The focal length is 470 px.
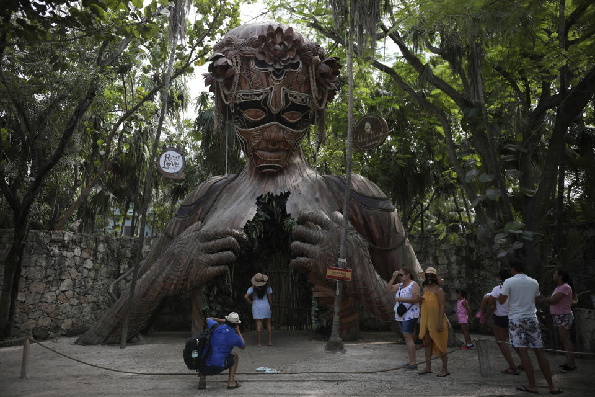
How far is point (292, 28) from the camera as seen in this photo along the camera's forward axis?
8.21 metres

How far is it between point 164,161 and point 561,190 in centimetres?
690

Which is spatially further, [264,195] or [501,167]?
[501,167]

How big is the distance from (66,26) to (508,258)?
7402 millimetres

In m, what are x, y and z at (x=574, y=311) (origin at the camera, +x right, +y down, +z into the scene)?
(4.16, 1.69, 7.11)

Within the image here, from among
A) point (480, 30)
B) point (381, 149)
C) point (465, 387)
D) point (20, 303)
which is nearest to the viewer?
point (465, 387)

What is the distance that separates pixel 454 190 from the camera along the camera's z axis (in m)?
15.7

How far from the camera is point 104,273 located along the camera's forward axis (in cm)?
1004

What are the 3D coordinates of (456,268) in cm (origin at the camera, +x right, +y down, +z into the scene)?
(349, 155, 1042)

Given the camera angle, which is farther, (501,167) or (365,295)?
(501,167)

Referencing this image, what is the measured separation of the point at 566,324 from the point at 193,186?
519 inches

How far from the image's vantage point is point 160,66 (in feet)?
32.7

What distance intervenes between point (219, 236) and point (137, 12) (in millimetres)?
3357

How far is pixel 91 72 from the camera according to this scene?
851cm

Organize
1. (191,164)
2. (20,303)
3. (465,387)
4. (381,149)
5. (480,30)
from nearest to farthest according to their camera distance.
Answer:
1. (465,387)
2. (480,30)
3. (20,303)
4. (381,149)
5. (191,164)

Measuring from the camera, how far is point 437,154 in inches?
504

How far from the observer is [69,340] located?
8.49m

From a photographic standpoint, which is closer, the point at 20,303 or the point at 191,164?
the point at 20,303

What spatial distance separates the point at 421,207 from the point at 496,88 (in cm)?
813

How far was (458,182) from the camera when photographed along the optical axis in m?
14.5

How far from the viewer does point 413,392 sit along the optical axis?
15.3ft

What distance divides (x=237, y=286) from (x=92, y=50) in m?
5.47

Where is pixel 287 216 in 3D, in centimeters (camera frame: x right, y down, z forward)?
(-18, 31, 827)
